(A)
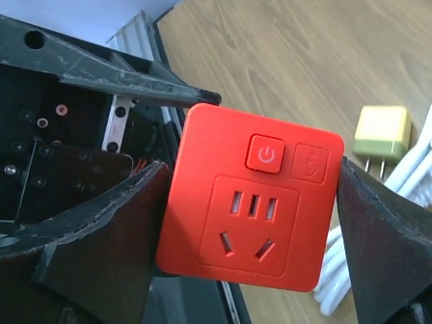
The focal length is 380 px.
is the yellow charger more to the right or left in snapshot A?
right
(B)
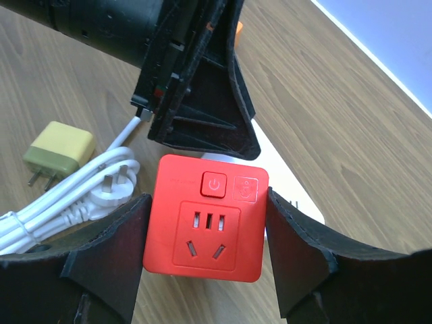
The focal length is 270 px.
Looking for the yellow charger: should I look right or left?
left
